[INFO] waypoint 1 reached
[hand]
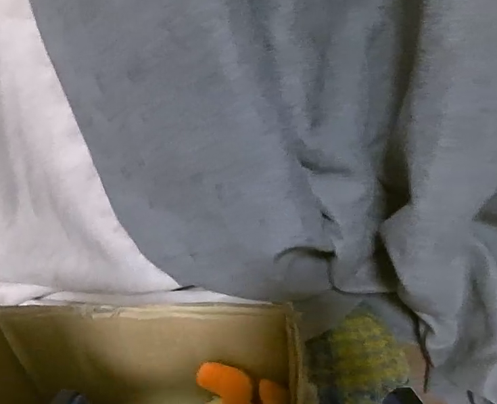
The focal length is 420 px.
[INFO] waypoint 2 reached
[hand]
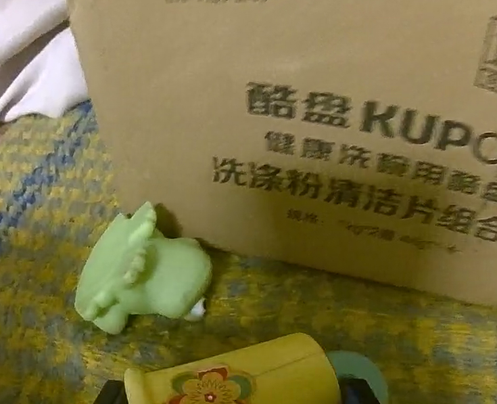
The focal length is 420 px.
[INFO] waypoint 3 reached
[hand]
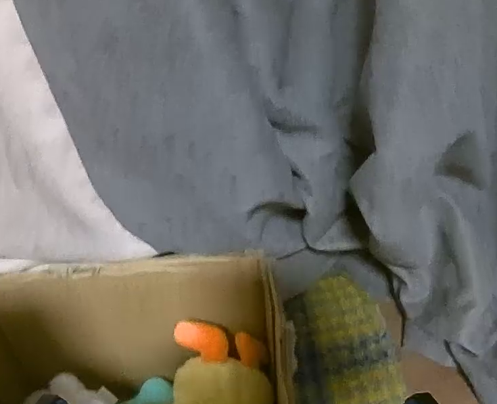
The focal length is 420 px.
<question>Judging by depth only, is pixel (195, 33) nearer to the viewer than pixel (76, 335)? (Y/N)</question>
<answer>Y</answer>
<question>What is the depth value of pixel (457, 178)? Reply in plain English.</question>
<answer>34.8 centimeters.</answer>
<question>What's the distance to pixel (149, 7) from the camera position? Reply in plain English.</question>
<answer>Depth: 24.1 centimeters.</answer>
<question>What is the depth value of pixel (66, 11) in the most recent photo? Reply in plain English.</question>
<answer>Its depth is about 26.4 centimeters.</answer>
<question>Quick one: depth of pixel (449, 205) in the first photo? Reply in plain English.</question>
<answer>The camera is 23.4 centimeters from pixel (449, 205) in the first photo.</answer>
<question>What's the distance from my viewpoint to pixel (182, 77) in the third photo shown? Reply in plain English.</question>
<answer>The camera is 26.9 centimeters from pixel (182, 77) in the third photo shown.</answer>
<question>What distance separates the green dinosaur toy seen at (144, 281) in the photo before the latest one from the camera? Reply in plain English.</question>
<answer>Close to 15.8 centimeters.</answer>
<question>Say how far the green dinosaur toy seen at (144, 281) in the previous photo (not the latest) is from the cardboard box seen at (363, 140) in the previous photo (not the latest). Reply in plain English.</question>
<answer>They're about 9.8 centimeters apart.</answer>
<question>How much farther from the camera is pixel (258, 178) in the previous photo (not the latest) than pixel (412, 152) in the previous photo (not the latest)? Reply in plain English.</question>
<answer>Just about 2.9 centimeters.</answer>
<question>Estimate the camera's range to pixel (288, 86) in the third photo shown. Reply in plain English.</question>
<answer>30.9 centimeters from the camera.</answer>
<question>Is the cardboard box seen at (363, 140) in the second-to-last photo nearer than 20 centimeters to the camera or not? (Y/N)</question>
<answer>Y</answer>
